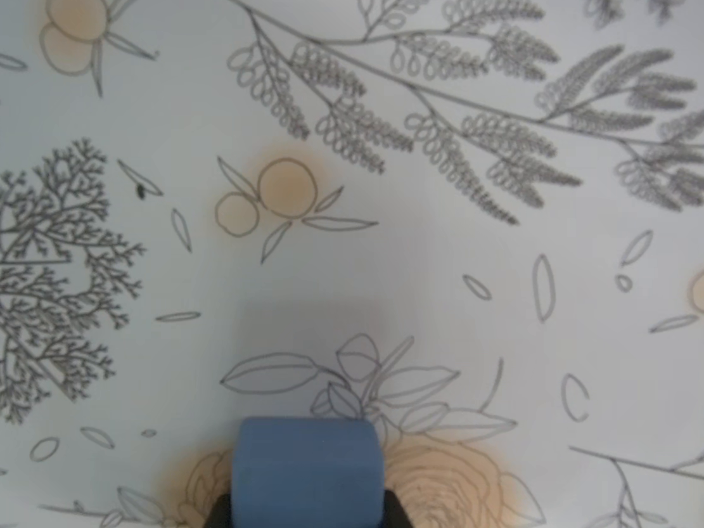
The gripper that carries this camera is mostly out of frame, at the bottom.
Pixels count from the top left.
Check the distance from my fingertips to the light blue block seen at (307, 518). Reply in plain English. That's about 1.8 cm.
